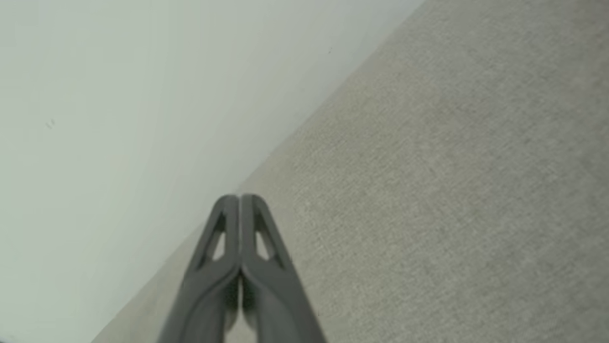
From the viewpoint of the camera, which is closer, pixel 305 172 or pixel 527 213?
pixel 527 213

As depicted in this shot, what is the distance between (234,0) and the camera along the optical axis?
568 millimetres

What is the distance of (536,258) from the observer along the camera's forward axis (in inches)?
7.56

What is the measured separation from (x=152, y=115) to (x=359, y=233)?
1.572 feet

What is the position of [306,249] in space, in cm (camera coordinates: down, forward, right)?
(5.7, 30.7, 0.1)

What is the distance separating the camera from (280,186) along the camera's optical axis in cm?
40.6

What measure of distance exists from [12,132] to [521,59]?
722mm

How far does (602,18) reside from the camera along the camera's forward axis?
0.797ft

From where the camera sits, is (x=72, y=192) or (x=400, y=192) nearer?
(x=400, y=192)

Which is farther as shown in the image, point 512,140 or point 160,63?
point 160,63

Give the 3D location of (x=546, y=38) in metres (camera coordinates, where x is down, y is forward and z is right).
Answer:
(-0.078, 0.264, 0.140)

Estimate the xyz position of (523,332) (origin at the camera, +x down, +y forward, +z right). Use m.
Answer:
(0.065, 0.179, 0.088)

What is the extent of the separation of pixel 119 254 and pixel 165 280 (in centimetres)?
33.4

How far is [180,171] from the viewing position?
69.9cm

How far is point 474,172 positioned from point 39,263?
0.868m

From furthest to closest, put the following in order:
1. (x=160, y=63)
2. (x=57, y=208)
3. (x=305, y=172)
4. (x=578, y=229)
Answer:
(x=57, y=208) > (x=160, y=63) > (x=305, y=172) > (x=578, y=229)

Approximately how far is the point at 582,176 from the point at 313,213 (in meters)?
0.176

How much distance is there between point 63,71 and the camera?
23.14 inches

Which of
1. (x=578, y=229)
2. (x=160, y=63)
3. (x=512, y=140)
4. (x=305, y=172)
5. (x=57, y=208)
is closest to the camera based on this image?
(x=578, y=229)

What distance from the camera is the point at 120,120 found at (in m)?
0.639

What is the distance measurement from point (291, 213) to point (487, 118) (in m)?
0.164

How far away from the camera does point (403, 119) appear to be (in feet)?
1.044

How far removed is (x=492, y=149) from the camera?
0.793ft
